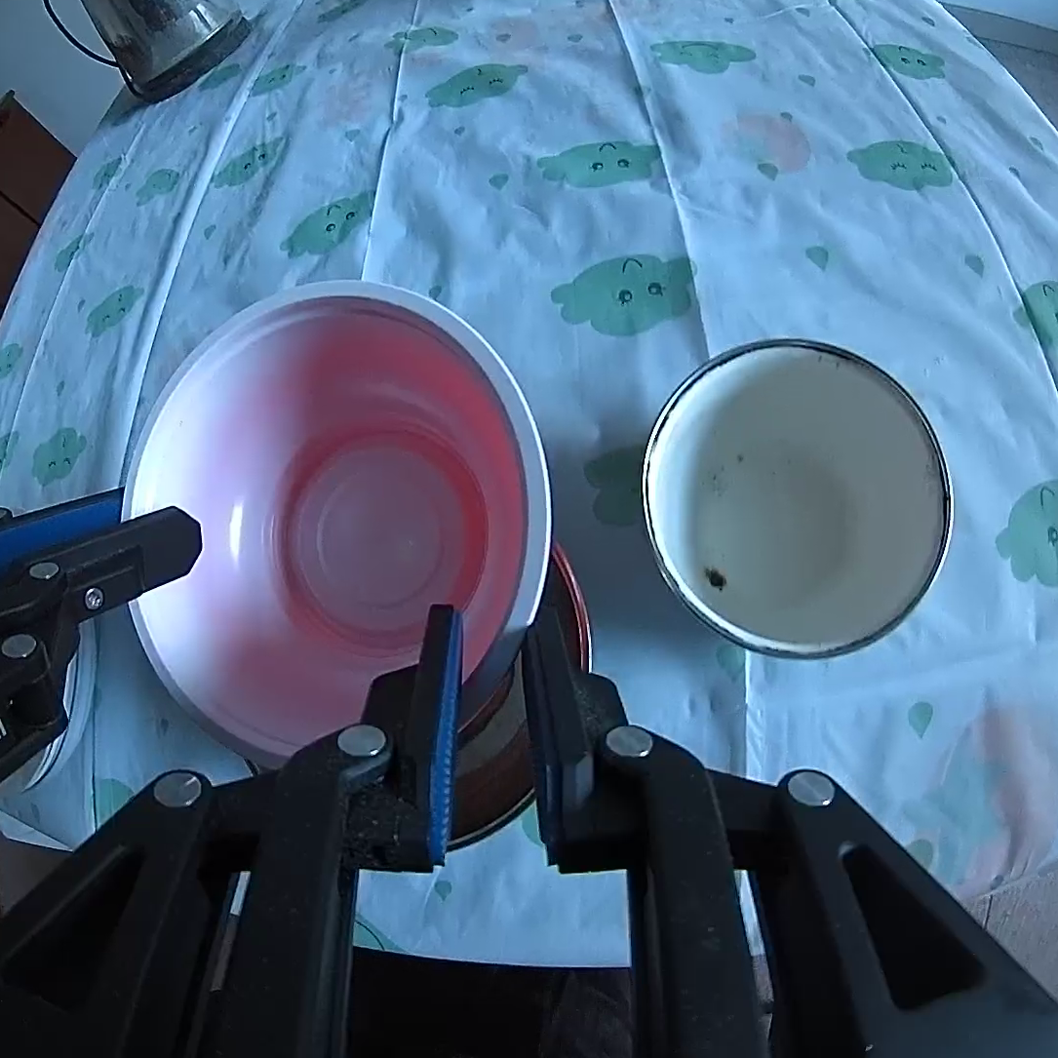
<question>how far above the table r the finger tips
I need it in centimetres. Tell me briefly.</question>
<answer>The fingertips are 9.6 centimeters off the table.</answer>
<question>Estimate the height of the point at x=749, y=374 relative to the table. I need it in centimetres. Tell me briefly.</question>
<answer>Measured up from the table, the point at x=749, y=374 is at 3.8 centimeters.</answer>
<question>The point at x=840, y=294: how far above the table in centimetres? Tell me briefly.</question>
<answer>Relative to the table, the height of the point at x=840, y=294 is 0.0 centimeters.</answer>
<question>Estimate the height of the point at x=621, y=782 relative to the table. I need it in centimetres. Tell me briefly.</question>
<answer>The point at x=621, y=782 is 14.0 centimeters above the table.</answer>
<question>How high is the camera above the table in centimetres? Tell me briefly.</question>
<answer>The lens's height over the table is 22.5 centimeters.</answer>
